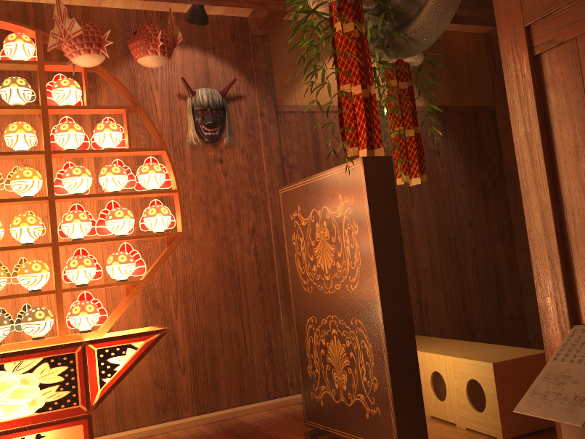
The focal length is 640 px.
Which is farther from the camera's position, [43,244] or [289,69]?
[289,69]

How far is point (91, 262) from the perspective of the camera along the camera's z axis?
3161 millimetres

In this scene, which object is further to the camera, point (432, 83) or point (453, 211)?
point (453, 211)

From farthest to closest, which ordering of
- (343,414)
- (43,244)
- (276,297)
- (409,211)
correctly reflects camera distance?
(409,211)
(276,297)
(43,244)
(343,414)

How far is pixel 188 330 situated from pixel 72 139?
136cm

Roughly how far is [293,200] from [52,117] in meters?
1.58

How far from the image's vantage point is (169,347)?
12.7 feet

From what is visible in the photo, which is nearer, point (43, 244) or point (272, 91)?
point (43, 244)

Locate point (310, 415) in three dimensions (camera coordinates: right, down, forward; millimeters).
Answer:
(89, 956, 3165)

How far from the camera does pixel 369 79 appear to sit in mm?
2788

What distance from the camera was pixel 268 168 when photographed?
4222mm

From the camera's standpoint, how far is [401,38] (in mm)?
2613

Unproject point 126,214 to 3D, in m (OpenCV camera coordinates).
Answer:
(-0.82, -0.02, 3.23)

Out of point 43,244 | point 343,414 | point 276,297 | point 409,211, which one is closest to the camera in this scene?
point 343,414

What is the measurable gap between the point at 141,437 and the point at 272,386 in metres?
0.84

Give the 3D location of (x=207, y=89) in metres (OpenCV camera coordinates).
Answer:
(-0.54, -0.82, 4.07)

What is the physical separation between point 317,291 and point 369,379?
1.70ft

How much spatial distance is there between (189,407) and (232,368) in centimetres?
33

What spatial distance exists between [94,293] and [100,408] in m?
0.63

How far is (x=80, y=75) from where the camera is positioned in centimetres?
384

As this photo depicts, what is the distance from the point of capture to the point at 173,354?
12.7 feet

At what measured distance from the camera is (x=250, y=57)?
14.0ft

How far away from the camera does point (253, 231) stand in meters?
4.14
